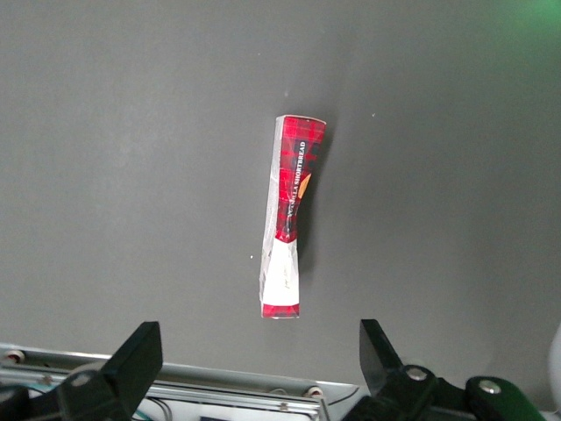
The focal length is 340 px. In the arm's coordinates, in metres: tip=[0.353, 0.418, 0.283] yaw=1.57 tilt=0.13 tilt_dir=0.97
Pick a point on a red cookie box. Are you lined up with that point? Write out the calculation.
Red cookie box: pixel (289, 215)
Spot straight below the gripper: (248, 204)
Offset right in the image ≈ 0.038 m
Offset up in the image ≈ 0.012 m, after correcting for the viewing angle (in raw pixels, the point is below the landing spot)
Image right, in the arm's axes = (cos(yaw), sin(yaw)) = (cos(1.57), sin(1.57)) = (0.001, 1.000)
Image up, in the arm's axes = (-sin(yaw), cos(yaw)) = (-1.000, 0.001)
Move = offset right * image right + offset up * image up = 0.038 * (0.001, 1.000) + 0.012 * (-1.000, 0.001) = (-0.012, 0.038) m
Goal = tip + move = (0.353, 0.418) + (-0.012, 0.038) = (0.341, 0.456) m
Length of the move = sqrt((-0.012)^2 + 0.038^2) = 0.040 m
Lined up (within 0.02 m)? 0.040 >= 0.02, so no
